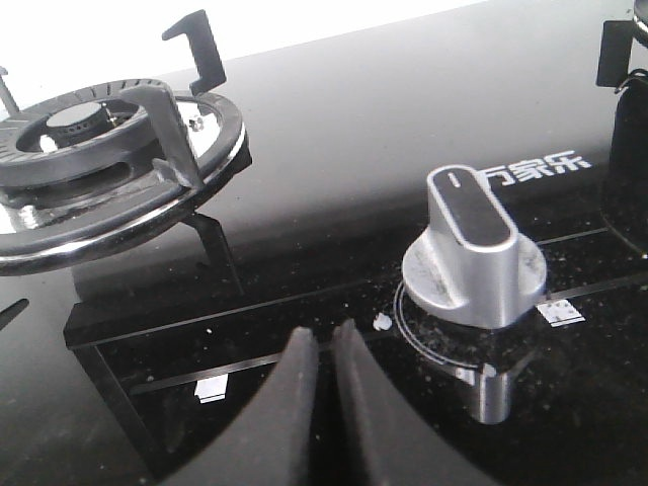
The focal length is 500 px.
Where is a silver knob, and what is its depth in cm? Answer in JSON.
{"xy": [475, 254], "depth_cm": 13.1}
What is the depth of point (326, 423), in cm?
8.8
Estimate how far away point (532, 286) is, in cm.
14.4
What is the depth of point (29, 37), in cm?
51.1
